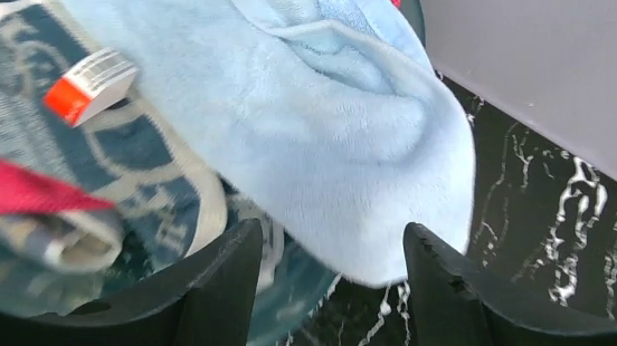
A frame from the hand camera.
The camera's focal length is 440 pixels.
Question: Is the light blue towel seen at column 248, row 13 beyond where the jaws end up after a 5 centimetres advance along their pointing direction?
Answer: Yes

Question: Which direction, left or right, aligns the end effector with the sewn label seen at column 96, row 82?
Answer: Left

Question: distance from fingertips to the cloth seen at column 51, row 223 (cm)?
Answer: 15.1 centimetres

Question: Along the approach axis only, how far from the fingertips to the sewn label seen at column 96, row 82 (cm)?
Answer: 7.7 centimetres

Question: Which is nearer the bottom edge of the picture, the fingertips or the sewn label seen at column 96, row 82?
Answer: The fingertips

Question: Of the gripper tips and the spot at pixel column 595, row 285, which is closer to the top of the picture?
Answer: The gripper tips

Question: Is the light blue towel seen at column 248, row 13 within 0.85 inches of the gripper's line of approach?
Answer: No

